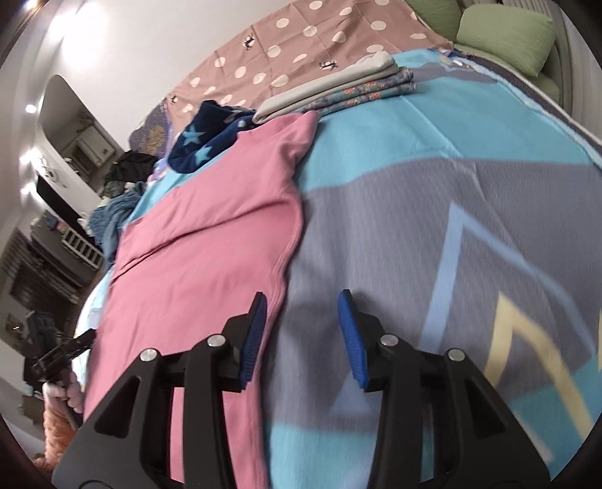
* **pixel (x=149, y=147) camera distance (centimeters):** 124.4
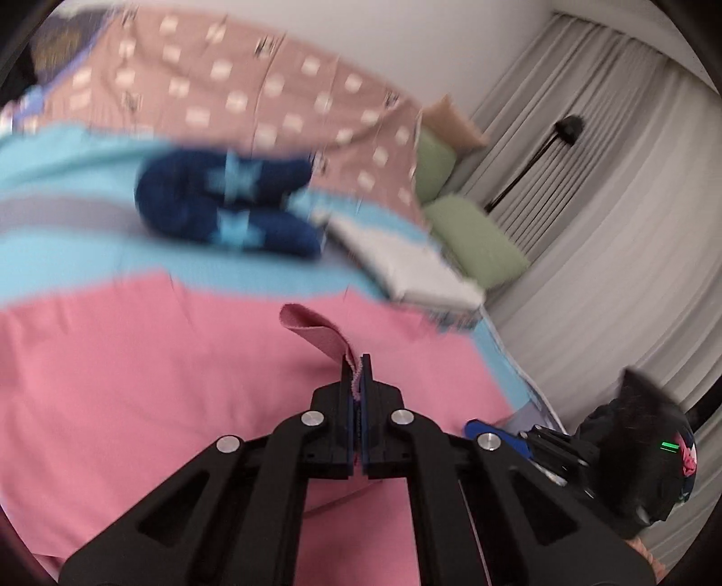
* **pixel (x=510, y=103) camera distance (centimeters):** 114.7
